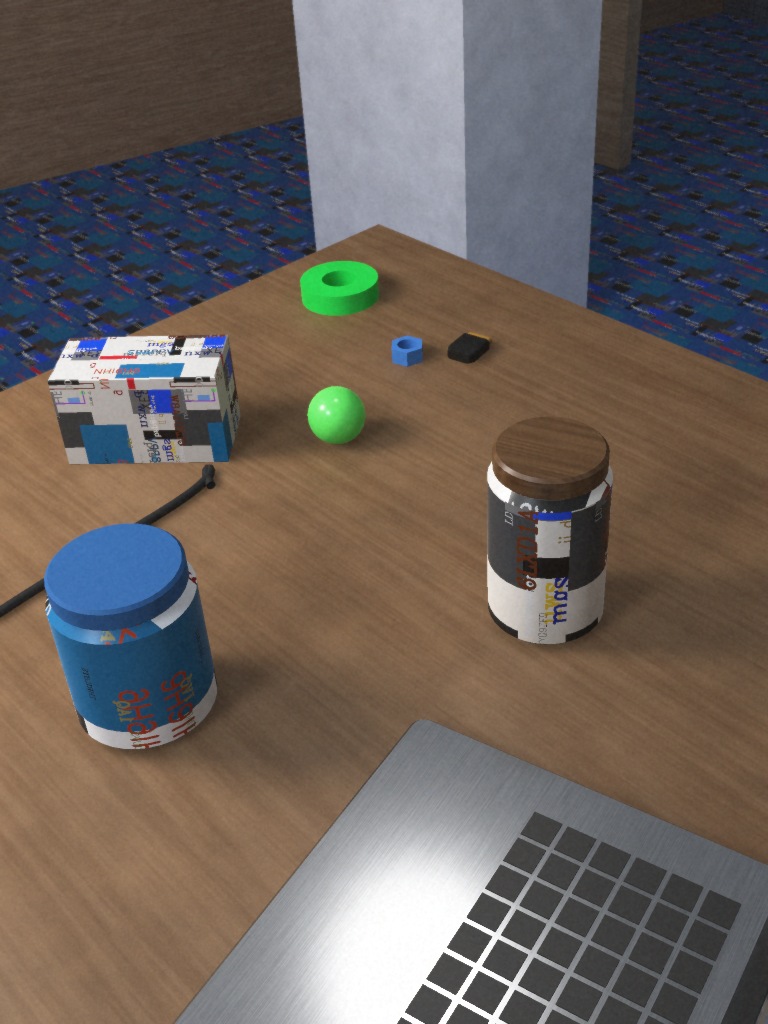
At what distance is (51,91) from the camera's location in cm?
317.1

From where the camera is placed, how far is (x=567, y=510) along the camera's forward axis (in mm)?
683

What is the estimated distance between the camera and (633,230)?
283.0 cm

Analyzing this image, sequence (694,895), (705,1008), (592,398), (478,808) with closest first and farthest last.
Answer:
(705,1008) → (694,895) → (478,808) → (592,398)

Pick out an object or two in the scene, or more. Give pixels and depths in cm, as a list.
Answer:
- ball (336, 415): 90.9 cm
- jar (548, 529): 69.0 cm

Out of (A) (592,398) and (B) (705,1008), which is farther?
(A) (592,398)

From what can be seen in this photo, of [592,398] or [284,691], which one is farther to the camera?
[592,398]

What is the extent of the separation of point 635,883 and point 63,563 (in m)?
0.345

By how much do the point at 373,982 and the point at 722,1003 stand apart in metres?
0.158

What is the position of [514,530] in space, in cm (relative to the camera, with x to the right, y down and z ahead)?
(7.5, 1.1, 70.0)

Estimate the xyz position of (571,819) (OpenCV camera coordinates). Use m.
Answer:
(0.098, 0.160, 0.632)

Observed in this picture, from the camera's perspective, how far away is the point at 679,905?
1.927 feet

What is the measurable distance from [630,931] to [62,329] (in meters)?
2.257

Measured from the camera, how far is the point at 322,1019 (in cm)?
55.2

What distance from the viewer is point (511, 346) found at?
1.043 m

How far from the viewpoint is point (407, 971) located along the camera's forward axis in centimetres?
56.9

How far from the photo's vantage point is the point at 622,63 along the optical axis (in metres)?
2.948

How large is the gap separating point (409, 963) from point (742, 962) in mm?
154
